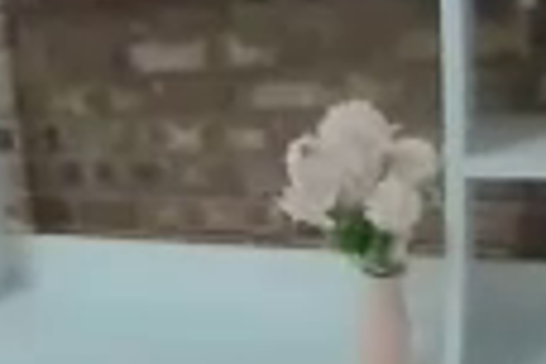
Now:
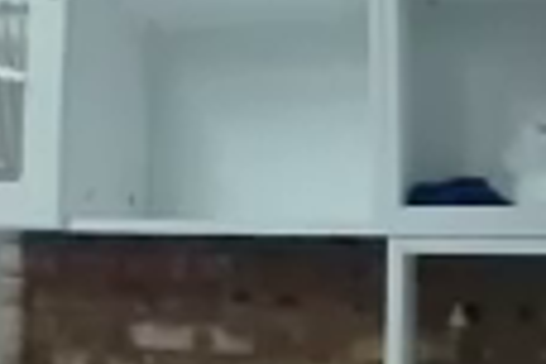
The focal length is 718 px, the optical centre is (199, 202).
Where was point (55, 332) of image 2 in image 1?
[46, 71]
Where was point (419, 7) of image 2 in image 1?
out of view
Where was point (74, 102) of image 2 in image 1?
out of view
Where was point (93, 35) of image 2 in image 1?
out of view
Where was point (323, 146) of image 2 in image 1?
out of view
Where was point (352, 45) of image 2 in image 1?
out of view
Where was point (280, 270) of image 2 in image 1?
out of view
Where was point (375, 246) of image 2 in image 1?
out of view
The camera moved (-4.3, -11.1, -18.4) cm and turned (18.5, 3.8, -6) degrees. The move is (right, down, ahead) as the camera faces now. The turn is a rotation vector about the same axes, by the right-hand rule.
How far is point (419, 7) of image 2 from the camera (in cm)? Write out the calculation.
Match in image 1: out of view, so can't triangulate
Estimated depth ≈ 95.9 cm
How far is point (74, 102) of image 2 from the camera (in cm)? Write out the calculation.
Match in image 1: out of view, so can't triangulate
Estimated depth ≈ 92.6 cm
